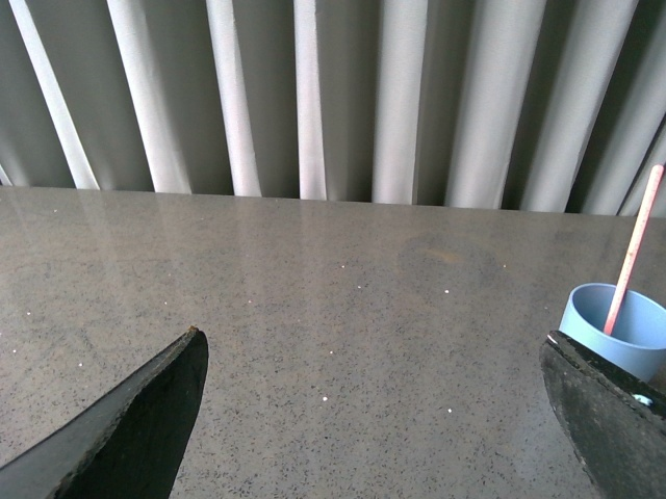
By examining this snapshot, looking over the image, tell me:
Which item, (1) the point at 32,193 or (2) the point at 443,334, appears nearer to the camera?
(2) the point at 443,334

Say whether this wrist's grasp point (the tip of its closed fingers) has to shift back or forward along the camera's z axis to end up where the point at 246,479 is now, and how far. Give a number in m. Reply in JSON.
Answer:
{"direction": "forward", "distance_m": 0.210}

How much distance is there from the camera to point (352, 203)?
29.52 inches

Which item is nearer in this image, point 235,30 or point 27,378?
point 27,378

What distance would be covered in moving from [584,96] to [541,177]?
5.42 inches

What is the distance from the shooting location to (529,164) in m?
0.697

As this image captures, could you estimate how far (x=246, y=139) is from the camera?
0.680m

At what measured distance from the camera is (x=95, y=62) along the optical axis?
655 millimetres

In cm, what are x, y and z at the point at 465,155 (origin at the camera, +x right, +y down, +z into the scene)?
(21.7, -16.2, 67.6)

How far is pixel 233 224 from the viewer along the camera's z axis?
0.677m

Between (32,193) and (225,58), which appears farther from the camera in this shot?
(32,193)

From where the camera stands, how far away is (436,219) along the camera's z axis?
0.701 meters

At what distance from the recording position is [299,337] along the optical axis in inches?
17.59

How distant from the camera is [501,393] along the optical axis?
0.385m

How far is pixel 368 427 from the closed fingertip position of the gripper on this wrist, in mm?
281

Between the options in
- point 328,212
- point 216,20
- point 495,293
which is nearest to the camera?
point 495,293

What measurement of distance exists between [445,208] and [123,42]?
0.573m

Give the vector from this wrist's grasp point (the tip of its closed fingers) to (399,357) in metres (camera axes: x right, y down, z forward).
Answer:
(0.059, 0.083, 0.321)

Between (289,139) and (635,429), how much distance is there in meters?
0.685

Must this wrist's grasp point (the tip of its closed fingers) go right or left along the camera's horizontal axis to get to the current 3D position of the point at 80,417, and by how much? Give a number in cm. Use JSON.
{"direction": "left", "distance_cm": 5.1}

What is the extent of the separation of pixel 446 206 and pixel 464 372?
0.408 m

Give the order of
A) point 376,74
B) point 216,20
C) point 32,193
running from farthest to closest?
point 32,193, point 376,74, point 216,20

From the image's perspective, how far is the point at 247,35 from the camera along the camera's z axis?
586 millimetres

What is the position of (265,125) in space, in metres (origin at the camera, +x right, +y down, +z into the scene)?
(-0.109, -0.211, 0.674)

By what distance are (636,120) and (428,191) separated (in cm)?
32.3

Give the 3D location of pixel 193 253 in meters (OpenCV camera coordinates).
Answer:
(-0.201, -0.003, 0.596)

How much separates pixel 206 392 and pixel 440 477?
21.4cm
